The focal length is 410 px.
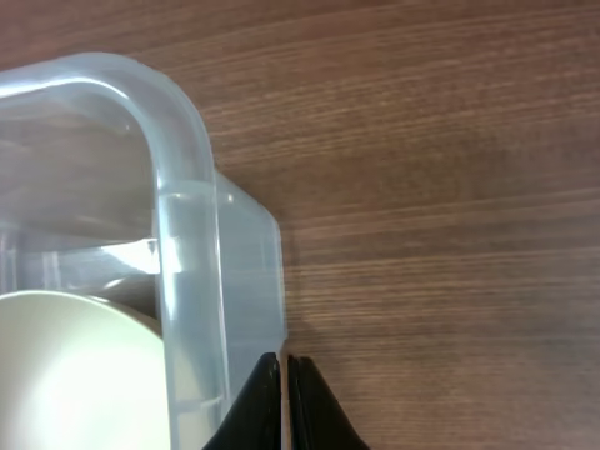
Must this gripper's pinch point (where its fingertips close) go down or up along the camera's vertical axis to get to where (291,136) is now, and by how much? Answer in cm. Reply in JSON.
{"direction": "up", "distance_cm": 8.1}

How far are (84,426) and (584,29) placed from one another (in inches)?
12.81

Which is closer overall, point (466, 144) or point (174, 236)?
point (174, 236)

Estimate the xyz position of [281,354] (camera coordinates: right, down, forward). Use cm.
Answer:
(-0.9, 6.7, 21.1)

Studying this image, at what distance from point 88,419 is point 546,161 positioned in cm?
27.1

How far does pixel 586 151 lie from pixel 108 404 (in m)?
0.27

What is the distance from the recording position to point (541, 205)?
191 mm

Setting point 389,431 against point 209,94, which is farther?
point 209,94

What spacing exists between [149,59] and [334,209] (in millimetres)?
141

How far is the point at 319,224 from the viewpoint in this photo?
211mm

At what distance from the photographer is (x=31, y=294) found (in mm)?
188

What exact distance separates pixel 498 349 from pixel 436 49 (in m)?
0.15

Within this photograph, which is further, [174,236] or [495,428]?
[495,428]

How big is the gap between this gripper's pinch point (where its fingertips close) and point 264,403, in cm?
2.7

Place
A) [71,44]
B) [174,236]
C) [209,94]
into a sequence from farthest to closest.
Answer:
[71,44]
[209,94]
[174,236]

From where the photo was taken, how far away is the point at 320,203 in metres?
0.21

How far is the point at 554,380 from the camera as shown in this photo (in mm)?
186

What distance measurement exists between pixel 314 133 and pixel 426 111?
0.06 meters

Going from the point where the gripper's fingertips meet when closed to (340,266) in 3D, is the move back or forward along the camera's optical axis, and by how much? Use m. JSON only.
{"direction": "forward", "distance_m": 0.113}

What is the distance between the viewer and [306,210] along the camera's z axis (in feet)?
0.70

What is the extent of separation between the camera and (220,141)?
0.735 feet

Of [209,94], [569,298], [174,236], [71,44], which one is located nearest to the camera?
[174,236]

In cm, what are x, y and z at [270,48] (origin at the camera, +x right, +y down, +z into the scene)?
(-1.6, -9.7, 22.1)

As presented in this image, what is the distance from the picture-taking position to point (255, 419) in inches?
2.45

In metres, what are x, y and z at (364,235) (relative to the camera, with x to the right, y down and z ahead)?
(0.032, 0.005, 0.206)

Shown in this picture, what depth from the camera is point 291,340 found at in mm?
210

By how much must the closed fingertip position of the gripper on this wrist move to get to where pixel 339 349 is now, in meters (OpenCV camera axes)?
(0.021, 0.028, 0.111)
